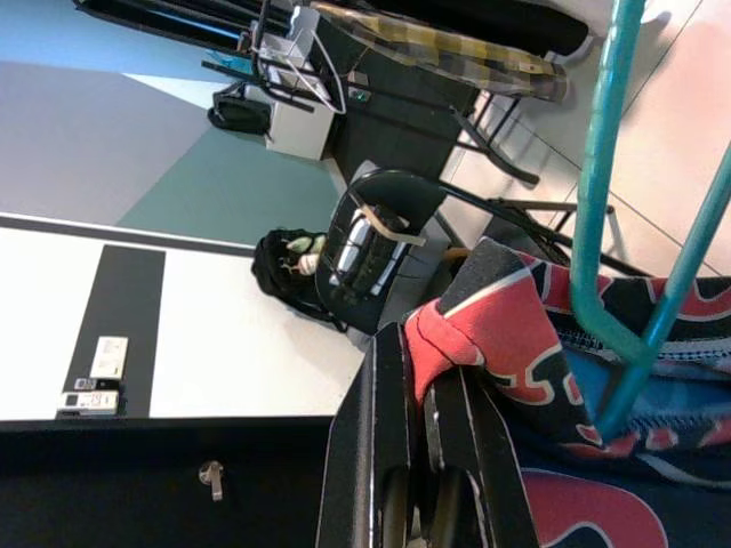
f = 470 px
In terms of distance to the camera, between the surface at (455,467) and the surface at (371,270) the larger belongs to the surface at (371,270).
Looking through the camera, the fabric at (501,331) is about 0.074 m away.
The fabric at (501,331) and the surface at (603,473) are 0.048 m apart.
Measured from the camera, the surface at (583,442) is 0.088 m away.
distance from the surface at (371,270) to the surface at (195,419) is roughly 0.635 m
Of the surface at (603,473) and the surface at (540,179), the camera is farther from the surface at (540,179).
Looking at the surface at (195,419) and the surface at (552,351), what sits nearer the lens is the surface at (552,351).
